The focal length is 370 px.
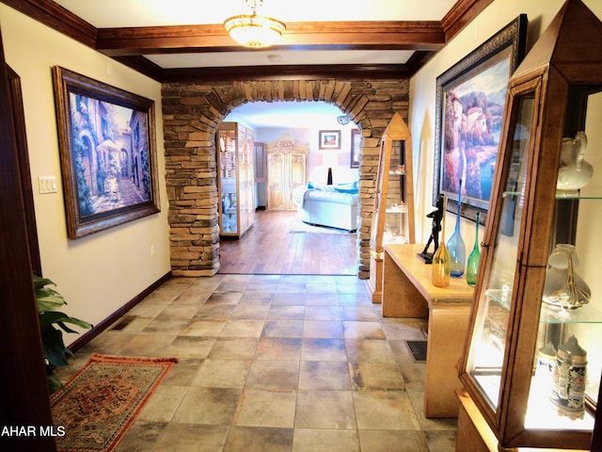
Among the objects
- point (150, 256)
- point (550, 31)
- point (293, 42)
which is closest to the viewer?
point (550, 31)

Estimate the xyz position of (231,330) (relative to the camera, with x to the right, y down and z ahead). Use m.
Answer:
(-0.56, 0.85, 3.02)

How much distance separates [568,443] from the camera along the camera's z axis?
3.72 feet

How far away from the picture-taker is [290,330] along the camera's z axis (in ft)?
9.90

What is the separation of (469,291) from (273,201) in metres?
8.70

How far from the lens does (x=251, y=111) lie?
7398mm

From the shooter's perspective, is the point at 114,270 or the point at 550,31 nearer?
the point at 550,31

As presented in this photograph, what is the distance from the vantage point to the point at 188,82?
13.5ft

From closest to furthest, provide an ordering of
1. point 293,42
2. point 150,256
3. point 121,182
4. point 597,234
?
point 597,234 < point 293,42 < point 121,182 < point 150,256

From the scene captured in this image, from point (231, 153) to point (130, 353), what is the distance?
4291 mm

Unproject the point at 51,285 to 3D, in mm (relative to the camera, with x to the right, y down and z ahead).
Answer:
(-1653, 395, 2457)

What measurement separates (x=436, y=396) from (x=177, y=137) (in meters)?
3.66

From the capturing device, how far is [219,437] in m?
1.84

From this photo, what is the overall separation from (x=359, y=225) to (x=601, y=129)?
314 centimetres

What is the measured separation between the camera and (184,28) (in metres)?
2.81

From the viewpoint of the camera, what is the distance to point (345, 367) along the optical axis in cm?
247

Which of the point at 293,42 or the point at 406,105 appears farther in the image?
the point at 406,105

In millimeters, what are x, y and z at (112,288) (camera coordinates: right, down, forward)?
(-1617, 536, 3182)

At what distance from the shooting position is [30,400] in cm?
72

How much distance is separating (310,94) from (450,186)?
204 cm

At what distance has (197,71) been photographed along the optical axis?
403 cm

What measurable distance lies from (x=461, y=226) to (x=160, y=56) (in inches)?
122
